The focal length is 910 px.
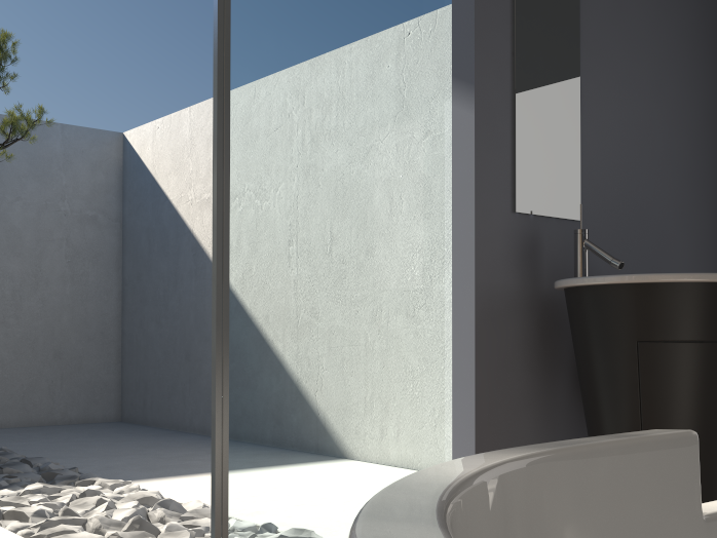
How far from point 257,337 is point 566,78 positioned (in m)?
1.53

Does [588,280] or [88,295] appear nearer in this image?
[588,280]

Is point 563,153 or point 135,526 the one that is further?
point 135,526

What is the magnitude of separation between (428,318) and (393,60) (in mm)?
826

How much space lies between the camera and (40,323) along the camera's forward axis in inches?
316

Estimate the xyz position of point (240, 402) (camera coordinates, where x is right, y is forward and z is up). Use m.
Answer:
(-0.32, 2.46, -0.37)

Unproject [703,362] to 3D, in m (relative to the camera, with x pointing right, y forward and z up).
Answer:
(0.97, 2.60, -0.27)

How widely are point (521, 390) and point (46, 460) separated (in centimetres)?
355

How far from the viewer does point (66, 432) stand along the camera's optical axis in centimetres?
742

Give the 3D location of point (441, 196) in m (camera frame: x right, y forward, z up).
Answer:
(0.27, 3.01, 0.24)

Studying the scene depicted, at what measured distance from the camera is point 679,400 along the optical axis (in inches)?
103

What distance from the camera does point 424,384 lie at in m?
2.91

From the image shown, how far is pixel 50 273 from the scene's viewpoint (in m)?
8.11

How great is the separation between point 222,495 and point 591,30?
2153 millimetres

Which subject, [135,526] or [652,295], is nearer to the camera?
[652,295]

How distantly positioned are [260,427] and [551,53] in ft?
5.49

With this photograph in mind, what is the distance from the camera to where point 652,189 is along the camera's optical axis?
3612mm

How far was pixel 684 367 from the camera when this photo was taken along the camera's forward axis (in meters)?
2.60

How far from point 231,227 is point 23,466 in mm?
3421

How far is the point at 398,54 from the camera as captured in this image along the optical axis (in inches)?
115

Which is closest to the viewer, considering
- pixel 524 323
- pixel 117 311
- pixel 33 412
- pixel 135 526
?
pixel 524 323

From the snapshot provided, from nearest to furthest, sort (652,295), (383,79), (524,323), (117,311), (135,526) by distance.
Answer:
(652,295) < (383,79) < (524,323) < (135,526) < (117,311)

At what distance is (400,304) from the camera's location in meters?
2.86
